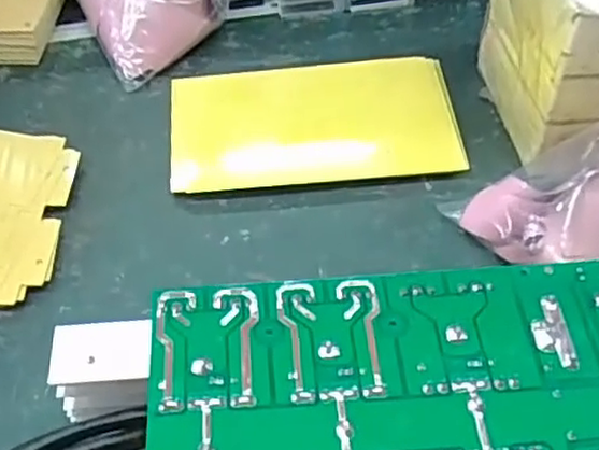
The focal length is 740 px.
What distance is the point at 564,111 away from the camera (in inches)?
15.60

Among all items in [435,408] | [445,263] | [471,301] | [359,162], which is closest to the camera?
[435,408]

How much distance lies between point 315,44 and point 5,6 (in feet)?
0.734

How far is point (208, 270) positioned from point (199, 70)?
16.8cm

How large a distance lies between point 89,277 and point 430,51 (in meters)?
0.277

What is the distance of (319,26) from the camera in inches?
21.12

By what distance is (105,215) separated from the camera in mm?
426

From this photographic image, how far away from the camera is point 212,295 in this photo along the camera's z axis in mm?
287

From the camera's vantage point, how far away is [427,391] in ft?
0.860

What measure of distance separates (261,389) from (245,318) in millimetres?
30

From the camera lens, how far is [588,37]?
0.362 metres

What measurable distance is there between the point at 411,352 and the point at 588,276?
0.260 ft

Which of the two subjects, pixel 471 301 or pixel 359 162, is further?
pixel 359 162

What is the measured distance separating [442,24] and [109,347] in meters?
0.356

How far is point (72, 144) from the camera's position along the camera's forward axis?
18.06 inches

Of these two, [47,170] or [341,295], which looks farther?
[47,170]

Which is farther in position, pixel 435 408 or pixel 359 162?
pixel 359 162

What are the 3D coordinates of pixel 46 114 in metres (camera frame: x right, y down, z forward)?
(-0.167, -0.073, 0.481)

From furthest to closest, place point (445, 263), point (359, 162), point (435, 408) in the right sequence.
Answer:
point (359, 162)
point (445, 263)
point (435, 408)

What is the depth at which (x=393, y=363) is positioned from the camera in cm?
26.9

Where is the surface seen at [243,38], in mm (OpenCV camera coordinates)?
(-40, -134, 529)

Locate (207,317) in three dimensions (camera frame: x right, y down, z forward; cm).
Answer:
(-3.5, 3.5, 28.1)

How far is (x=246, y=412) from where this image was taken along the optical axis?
0.838ft
